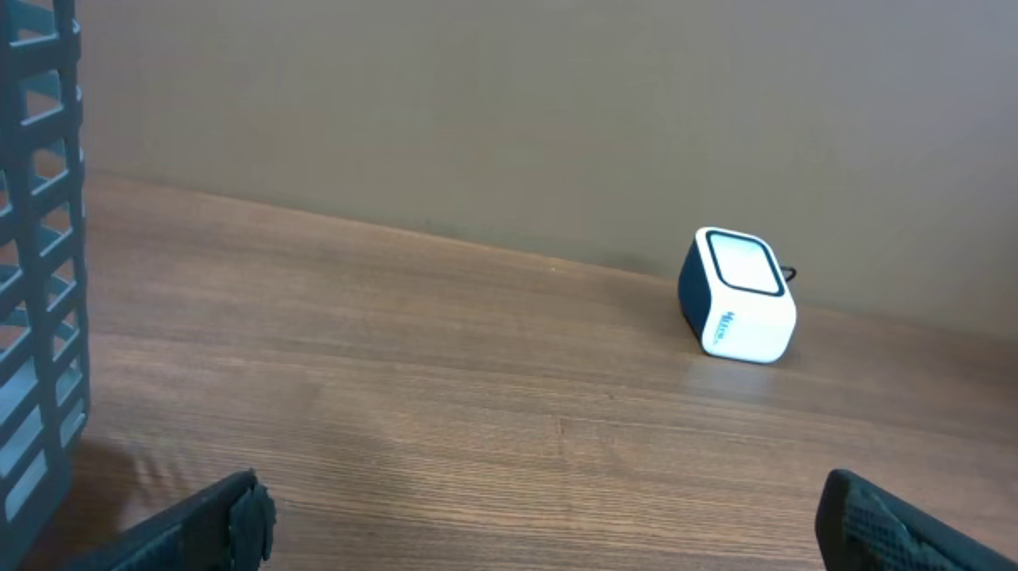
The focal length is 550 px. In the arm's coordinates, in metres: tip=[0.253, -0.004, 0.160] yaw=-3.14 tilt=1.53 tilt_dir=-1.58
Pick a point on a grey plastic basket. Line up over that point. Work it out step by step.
Grey plastic basket: at (43, 268)
Going straight down, the gripper lands: below the picture
Error right in the picture ≈ -0.170 m
Error up in the picture ≈ 0.104 m
Picture right, in the arm's axes = (cos(yaw), sin(yaw)) = (cos(-3.14), sin(-3.14)) = (-1.000, -0.002)
Picture up, in the arm's axes = (-sin(yaw), cos(yaw)) = (0.002, -1.000)
Move = error right × picture right + error up × picture up = -0.170 × (-1.000, -0.002) + 0.104 × (0.002, -1.000) = (0.170, -0.104) m
Goal = tip + move = (0.253, -0.004) + (0.170, -0.104) = (0.423, -0.108) m
Length of the move = √(0.170² + (-0.104)²) = 0.199 m
Already lined up (within 0.02 m)? 0.199 ≥ 0.02, so no
